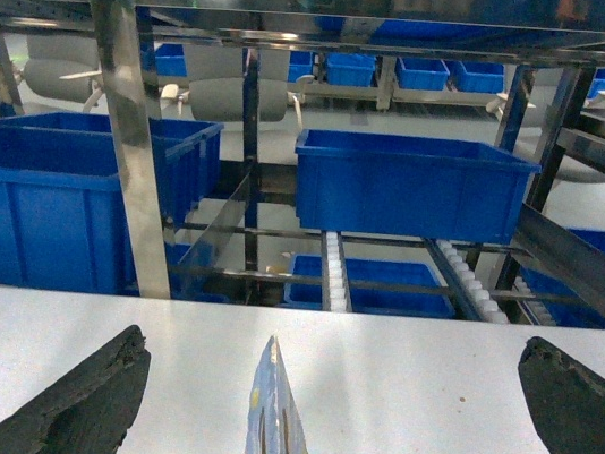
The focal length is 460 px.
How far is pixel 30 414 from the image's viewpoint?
2.70 inches

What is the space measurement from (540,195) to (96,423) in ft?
3.925

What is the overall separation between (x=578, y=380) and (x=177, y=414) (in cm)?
38.2

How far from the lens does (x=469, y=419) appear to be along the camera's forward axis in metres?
0.409

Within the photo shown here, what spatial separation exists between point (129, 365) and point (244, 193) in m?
1.009

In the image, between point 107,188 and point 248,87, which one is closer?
point 107,188

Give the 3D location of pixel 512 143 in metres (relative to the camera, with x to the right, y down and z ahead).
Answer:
(0.509, -0.202, 1.108)

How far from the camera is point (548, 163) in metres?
1.070

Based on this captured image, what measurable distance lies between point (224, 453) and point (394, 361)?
0.196m

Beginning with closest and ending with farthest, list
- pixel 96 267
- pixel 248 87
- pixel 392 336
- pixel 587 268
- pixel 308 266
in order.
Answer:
pixel 392 336 → pixel 96 267 → pixel 587 268 → pixel 248 87 → pixel 308 266

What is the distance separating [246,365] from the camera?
0.455 meters

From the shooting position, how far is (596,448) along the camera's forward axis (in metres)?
0.078

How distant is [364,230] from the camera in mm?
932

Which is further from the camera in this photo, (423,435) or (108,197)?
(108,197)

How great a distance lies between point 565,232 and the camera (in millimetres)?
864

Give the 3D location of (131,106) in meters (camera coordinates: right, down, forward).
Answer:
(-0.157, -0.111, 0.417)

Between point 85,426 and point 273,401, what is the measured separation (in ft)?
0.571

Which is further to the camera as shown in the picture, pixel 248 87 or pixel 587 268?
pixel 248 87

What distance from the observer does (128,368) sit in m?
0.086

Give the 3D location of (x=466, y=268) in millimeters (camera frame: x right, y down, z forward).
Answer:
(290, 75, 802)

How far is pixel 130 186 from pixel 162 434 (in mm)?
239

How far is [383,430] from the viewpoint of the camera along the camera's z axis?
15.48 inches

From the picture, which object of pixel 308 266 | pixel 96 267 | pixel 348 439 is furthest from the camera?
pixel 308 266
